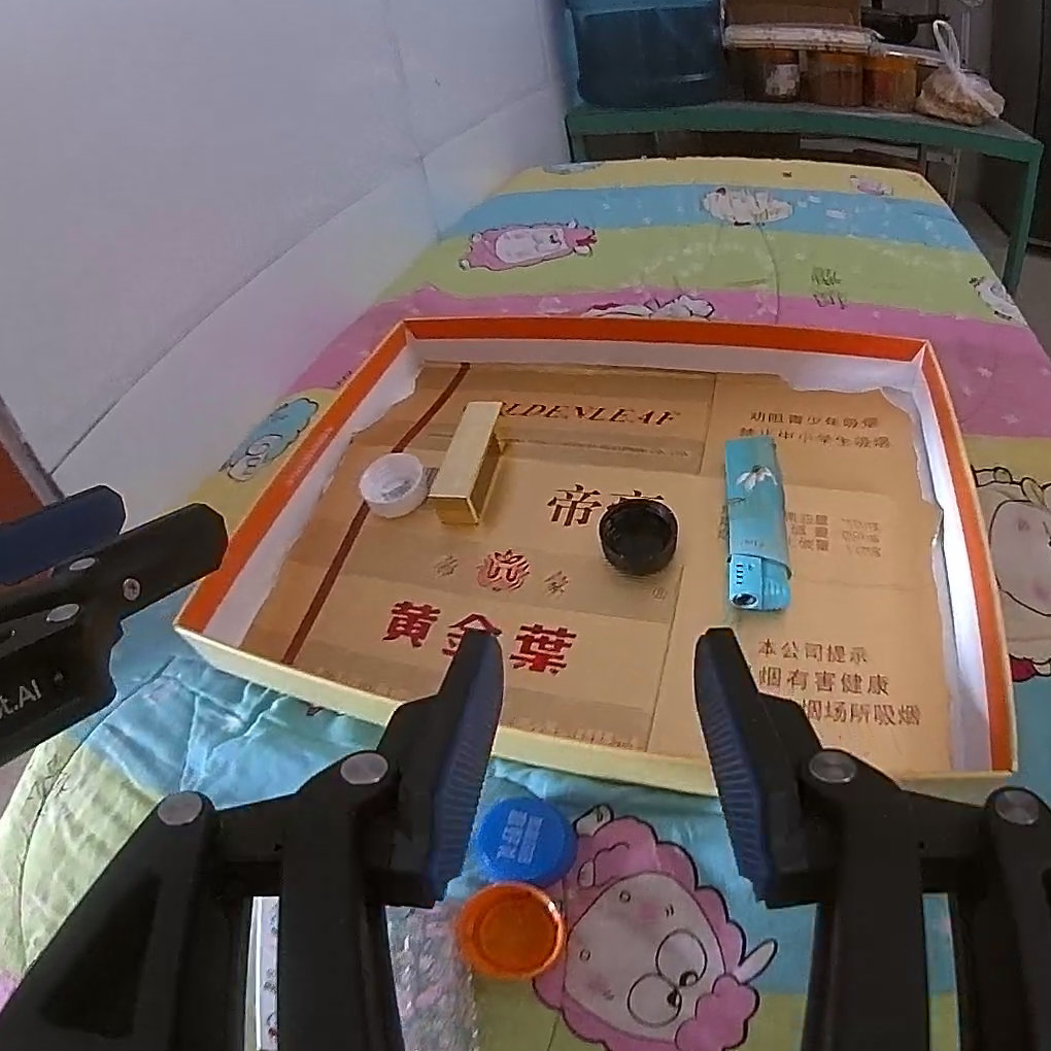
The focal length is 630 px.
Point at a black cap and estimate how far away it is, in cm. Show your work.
Location: (637, 539)
Endpoints: (599, 536), (678, 536)
Size in the image = 678 − 599 = 79 px
True size ≈ 3.1 cm
Distance from the camera = focal length × true size / size in the image = 630 × 3.1 / 79 = 24.7 cm
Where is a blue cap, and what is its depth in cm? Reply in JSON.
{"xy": [526, 838], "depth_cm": 16.5}
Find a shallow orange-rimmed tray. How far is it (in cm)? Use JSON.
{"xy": [973, 547], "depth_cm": 20.6}
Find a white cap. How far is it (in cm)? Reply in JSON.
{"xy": [395, 485], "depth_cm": 27.6}
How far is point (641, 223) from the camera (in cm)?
52.4
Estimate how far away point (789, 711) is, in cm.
9.4
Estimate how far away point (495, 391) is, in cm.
35.0
